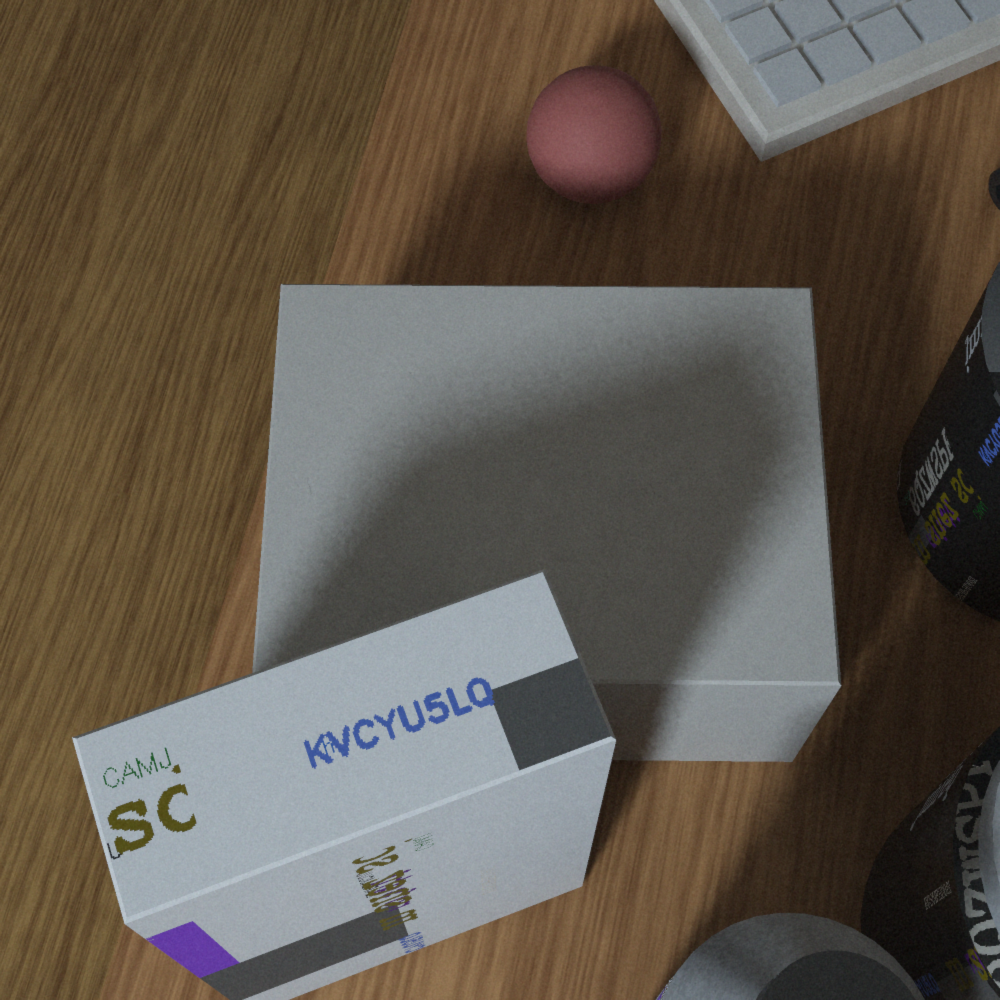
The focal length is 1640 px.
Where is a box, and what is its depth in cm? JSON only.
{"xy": [357, 795], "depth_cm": 30.0}
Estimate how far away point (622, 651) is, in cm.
39.5
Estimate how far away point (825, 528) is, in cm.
40.7
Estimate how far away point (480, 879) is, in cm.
38.1
